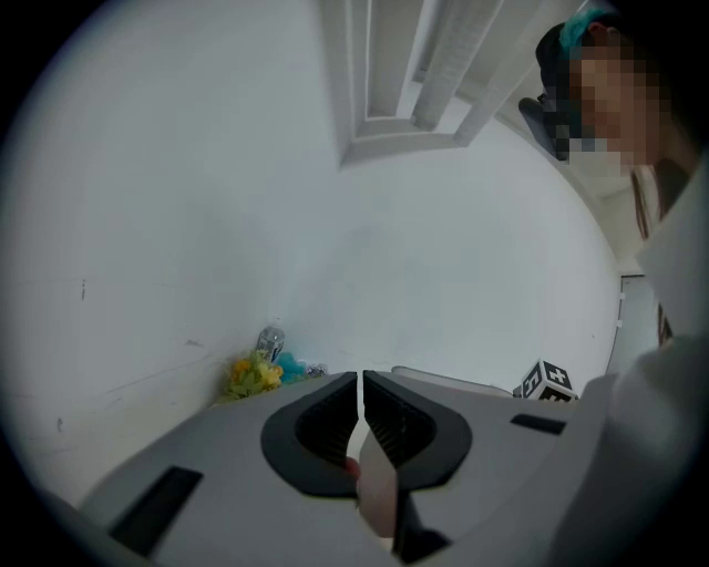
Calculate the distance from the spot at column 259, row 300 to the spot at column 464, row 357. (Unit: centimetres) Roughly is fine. My estimate is 77 centimetres.
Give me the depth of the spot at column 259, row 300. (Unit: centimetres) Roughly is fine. Maybe 40 centimetres.
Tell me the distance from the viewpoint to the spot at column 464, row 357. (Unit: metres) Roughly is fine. 0.59 metres, roughly.
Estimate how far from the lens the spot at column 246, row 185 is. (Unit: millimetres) The camera is 233 millimetres from the spot at column 246, row 185.
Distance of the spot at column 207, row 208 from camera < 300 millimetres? Yes
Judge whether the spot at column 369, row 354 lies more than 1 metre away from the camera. No
